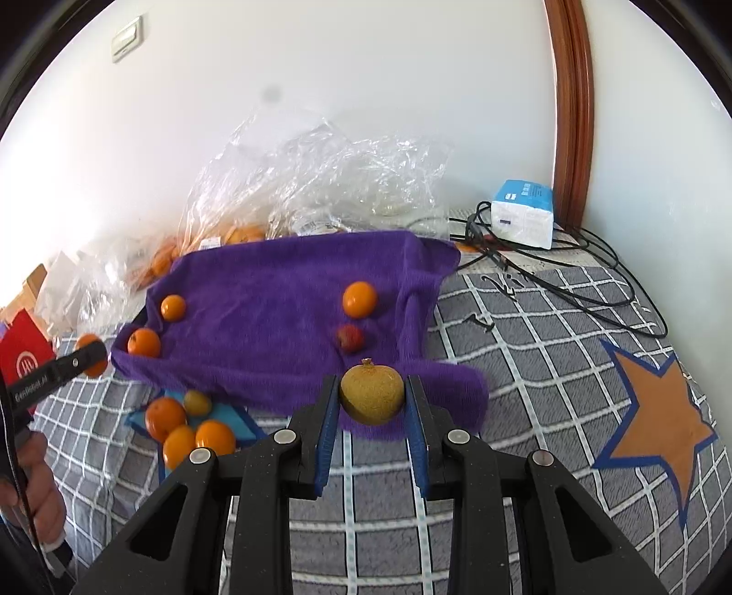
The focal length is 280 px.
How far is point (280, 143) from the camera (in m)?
0.375
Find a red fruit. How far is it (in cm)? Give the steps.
Position in the image: (349, 335)
Edges: (346, 324), (355, 352)
Size in pixels = √((355 − 346)² + (352 − 324)²) = 29 px
Actual size ≈ 2.4 cm
Depth = focal length × actual size ÷ size in pixels = 280 × 2.4 ÷ 29 = 23.2 cm
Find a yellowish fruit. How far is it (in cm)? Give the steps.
Position in the image: (372, 391)
Edges: (359, 422), (383, 365)
Size in pixels = √((383 − 359)² + (422 − 365)²) = 62 px
Actual size ≈ 2.5 cm
Depth = focal length × actual size ÷ size in pixels = 280 × 2.5 ÷ 62 = 11.3 cm
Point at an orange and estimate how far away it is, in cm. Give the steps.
Position in the image: (359, 296)
Edges: (359, 281), (359, 318)
Size in pixels = 318 − 281 = 37 px
Actual size ≈ 3.2 cm
Depth = focal length × actual size ÷ size in pixels = 280 × 3.2 ÷ 37 = 24.2 cm
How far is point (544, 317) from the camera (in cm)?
23.5
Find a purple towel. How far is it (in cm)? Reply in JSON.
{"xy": [255, 338], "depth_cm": 25.3}
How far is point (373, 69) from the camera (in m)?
0.315
